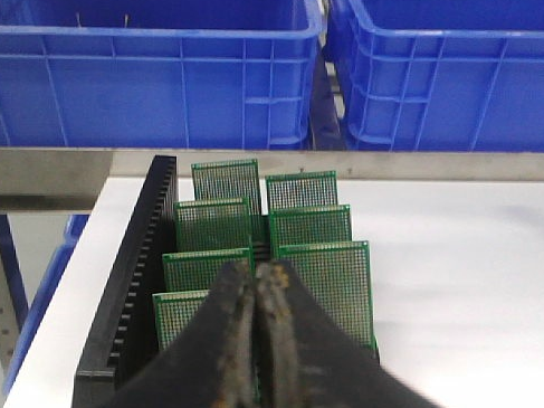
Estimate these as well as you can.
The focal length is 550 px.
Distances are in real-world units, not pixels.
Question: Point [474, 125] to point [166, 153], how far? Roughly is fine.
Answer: 349 mm

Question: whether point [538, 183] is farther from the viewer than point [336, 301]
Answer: Yes

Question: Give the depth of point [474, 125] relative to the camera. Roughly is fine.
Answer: 624 mm

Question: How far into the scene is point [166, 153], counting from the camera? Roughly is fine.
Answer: 620 mm

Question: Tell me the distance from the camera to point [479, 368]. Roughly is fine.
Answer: 421 mm

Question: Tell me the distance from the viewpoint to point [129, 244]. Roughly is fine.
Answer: 373 mm

